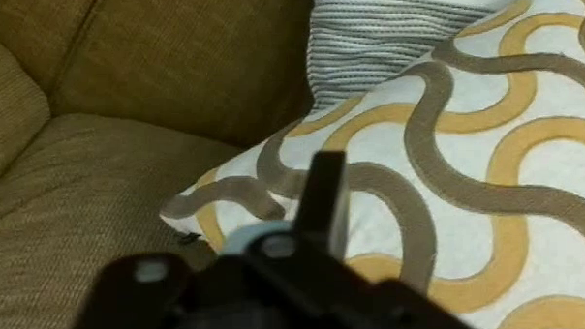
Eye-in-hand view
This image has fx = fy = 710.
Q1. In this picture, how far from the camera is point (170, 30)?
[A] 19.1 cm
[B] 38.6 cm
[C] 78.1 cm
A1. C

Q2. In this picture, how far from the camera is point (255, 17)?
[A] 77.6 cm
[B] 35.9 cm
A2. A

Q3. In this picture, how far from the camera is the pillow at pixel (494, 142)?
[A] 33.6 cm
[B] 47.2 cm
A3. B

